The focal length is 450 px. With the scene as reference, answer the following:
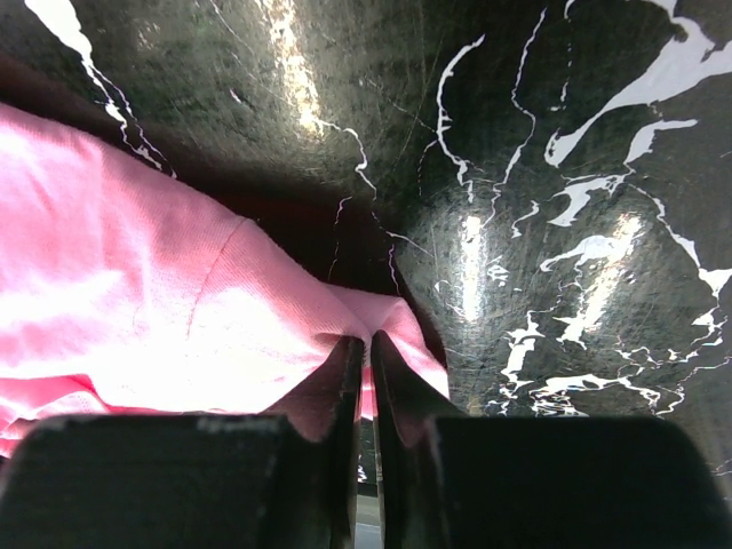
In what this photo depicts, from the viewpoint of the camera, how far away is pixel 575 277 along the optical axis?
0.13 m

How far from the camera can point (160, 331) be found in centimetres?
14.3

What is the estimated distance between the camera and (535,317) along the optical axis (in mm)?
146

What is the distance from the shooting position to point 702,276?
0.390ft

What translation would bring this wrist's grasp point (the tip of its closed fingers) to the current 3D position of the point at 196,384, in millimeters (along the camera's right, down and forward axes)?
(-64, 20, 19)

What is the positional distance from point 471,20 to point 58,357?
0.549 feet

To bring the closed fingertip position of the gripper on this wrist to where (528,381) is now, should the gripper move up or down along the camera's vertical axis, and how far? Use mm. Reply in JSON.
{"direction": "down", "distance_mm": 22}

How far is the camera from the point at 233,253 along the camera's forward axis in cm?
12.5

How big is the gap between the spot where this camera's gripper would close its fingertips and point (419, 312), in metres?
0.02

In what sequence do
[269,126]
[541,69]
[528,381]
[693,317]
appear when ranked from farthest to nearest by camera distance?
[528,381]
[693,317]
[269,126]
[541,69]

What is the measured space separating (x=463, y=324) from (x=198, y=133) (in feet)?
0.34

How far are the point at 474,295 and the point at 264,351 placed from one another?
2.74 inches

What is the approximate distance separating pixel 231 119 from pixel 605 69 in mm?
80

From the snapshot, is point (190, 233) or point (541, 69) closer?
point (541, 69)

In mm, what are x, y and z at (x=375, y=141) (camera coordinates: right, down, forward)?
(1, -32, 104)

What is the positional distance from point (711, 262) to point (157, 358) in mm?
171

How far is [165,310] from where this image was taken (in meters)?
0.14

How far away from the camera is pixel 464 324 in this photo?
157 millimetres

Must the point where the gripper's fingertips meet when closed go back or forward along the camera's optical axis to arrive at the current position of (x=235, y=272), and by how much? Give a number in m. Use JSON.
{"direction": "back", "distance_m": 0.024}

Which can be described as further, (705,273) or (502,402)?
(502,402)

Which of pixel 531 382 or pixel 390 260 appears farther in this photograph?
pixel 531 382

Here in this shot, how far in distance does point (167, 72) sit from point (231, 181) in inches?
1.22

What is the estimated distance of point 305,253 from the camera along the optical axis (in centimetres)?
14.1

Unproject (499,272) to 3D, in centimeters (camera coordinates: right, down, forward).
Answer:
(3.8, -0.2, 13.2)

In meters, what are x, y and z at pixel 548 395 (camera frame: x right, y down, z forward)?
(0.075, 0.049, 0.187)

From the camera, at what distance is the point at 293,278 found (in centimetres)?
13.1

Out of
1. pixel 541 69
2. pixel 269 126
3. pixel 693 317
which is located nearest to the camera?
pixel 541 69
